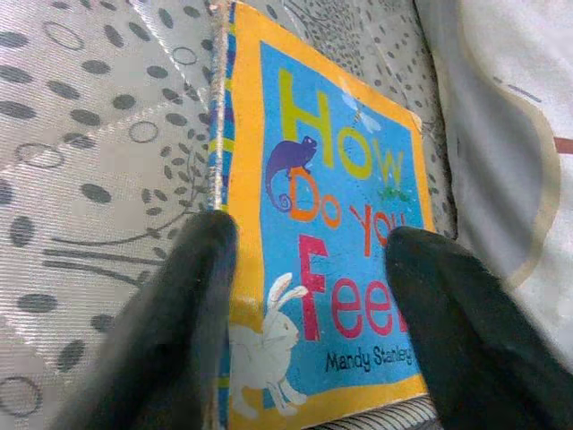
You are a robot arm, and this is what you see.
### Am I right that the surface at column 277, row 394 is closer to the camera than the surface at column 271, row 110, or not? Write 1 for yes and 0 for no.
1

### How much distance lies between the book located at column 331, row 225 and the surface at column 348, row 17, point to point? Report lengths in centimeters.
around 19.6 cm

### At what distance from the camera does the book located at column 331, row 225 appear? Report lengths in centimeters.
around 16.8 cm

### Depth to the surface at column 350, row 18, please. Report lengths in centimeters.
around 28.4 cm

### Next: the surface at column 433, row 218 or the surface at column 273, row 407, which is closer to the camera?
the surface at column 273, row 407

